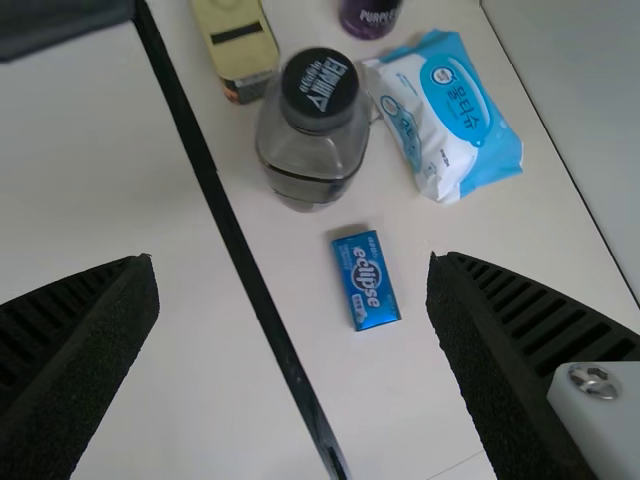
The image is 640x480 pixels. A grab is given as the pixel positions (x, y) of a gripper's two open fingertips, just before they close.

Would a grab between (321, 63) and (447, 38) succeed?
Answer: No

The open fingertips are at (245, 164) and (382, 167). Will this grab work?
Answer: No

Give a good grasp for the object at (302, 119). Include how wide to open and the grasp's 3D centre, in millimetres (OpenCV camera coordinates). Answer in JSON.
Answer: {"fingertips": [[249, 117], [383, 128]], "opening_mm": 76, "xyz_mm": [-2, -66, 222]}

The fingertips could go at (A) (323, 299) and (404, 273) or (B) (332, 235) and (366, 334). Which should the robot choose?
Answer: A

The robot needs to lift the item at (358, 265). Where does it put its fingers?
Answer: [[328, 288], [395, 271]]

